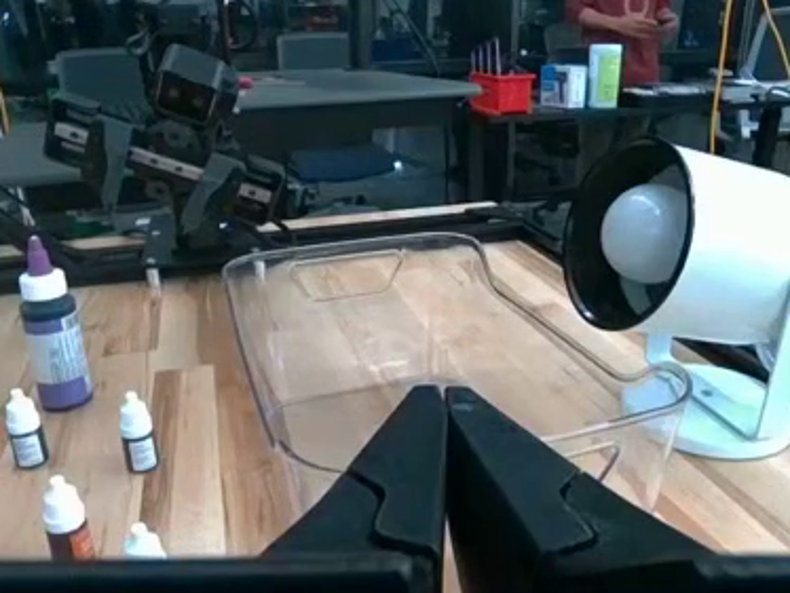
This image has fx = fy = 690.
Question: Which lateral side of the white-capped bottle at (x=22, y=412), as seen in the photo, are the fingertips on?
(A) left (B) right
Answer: (B) right

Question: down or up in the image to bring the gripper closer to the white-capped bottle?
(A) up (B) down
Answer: (B) down

